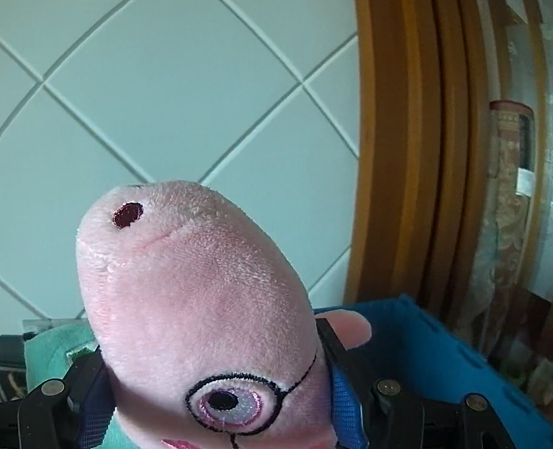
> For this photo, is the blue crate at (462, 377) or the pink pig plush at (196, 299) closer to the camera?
The pink pig plush is in front.
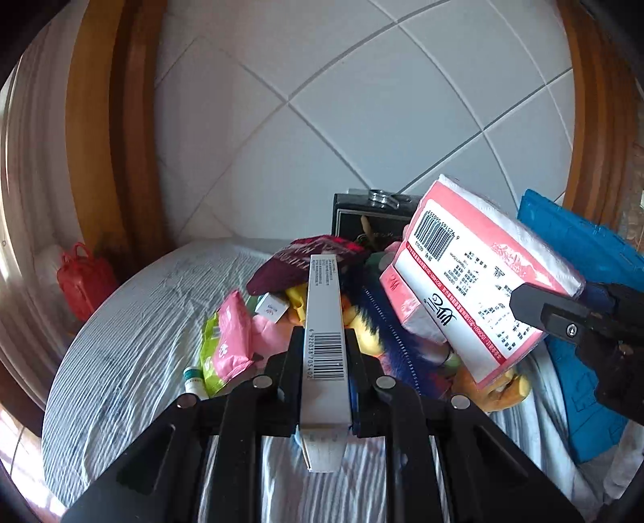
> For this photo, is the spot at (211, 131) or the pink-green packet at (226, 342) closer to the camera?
The pink-green packet at (226, 342) is in front.
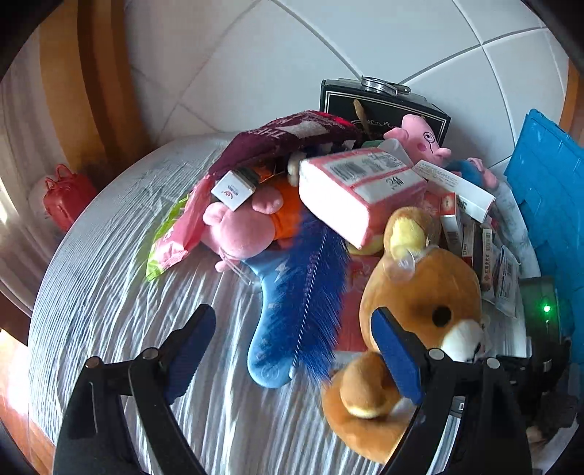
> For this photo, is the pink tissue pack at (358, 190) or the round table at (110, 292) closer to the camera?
The pink tissue pack is in front.
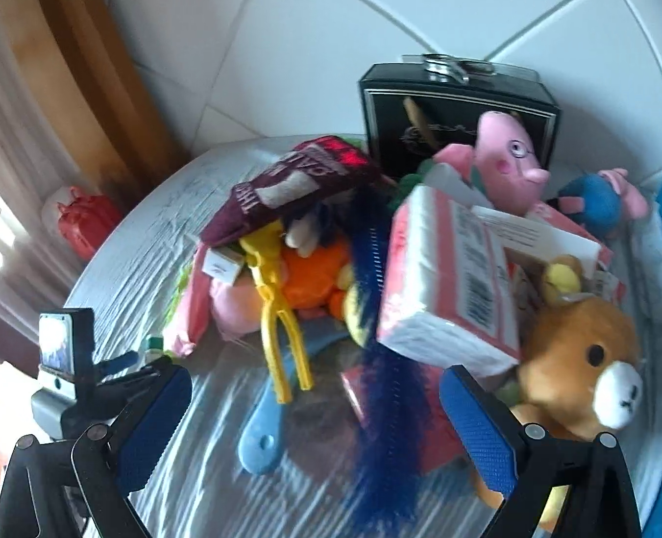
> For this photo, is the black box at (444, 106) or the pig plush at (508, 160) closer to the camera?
The pig plush is in front.
